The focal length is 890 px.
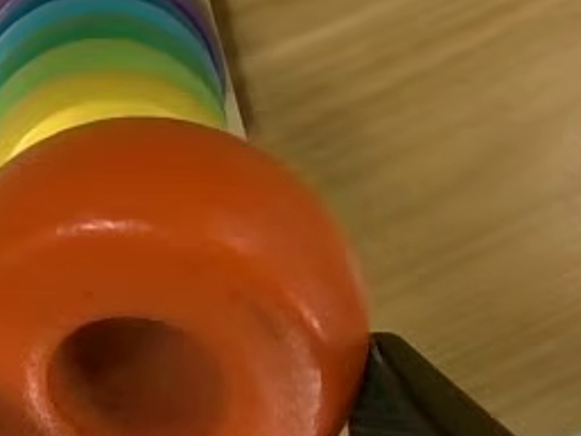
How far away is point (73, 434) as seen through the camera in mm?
97

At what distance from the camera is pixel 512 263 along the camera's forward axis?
34.7 centimetres

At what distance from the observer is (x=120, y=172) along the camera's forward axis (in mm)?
89

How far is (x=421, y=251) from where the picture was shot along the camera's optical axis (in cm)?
33.6

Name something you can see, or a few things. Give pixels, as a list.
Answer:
- orange ring (154, 195)

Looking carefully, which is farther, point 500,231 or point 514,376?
point 514,376

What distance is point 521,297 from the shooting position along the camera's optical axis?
35.3cm

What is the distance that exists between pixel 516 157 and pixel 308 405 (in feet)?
0.832

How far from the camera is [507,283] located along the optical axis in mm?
350

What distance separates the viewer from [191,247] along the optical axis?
8.8 centimetres

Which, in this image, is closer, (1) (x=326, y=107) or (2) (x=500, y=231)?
(1) (x=326, y=107)

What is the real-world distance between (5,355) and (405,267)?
0.837 ft

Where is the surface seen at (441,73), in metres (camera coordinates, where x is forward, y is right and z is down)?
(0.315, 0.052, -0.051)

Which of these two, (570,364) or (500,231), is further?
(570,364)

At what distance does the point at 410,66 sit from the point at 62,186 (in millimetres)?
238

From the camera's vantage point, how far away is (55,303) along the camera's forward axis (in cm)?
8.9

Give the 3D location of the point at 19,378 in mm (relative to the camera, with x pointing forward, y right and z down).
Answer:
(93, -28, 17)
